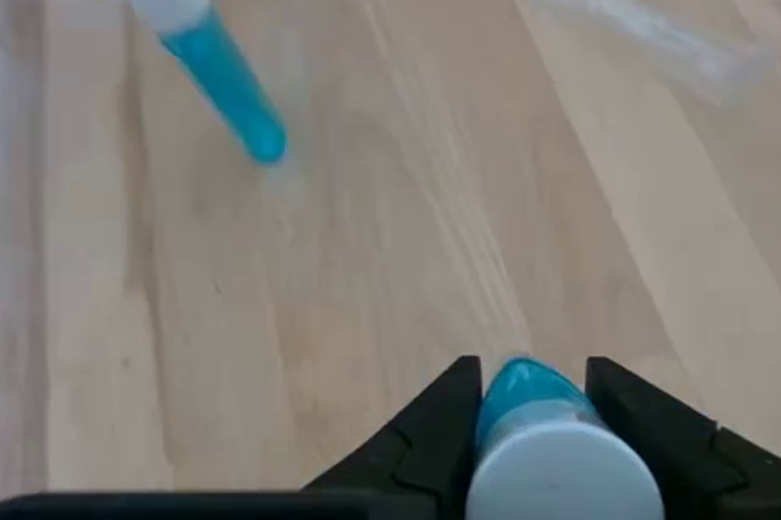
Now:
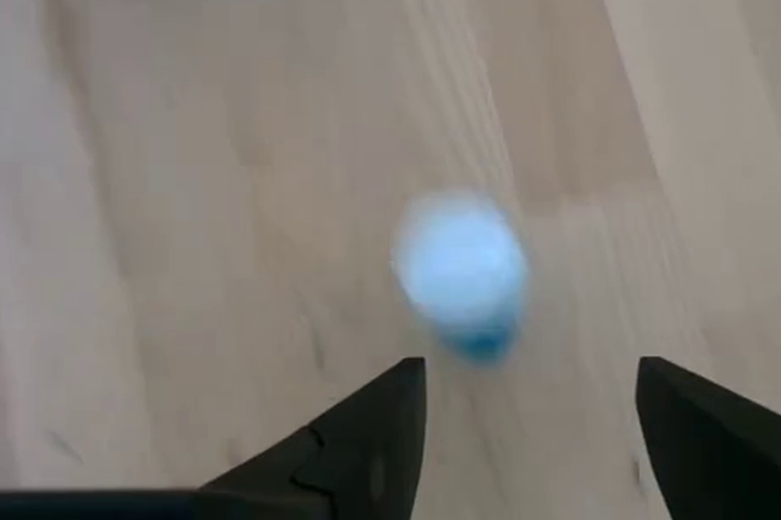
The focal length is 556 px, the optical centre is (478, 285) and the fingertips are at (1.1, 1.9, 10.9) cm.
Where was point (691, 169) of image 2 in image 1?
[696, 325]
